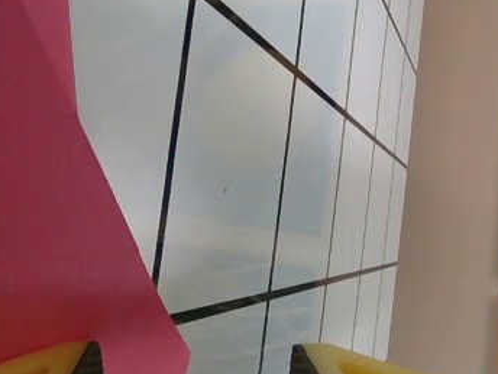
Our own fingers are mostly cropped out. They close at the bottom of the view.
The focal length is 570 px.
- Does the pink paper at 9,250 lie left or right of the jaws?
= left
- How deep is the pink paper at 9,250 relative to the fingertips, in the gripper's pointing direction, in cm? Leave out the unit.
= 1.2
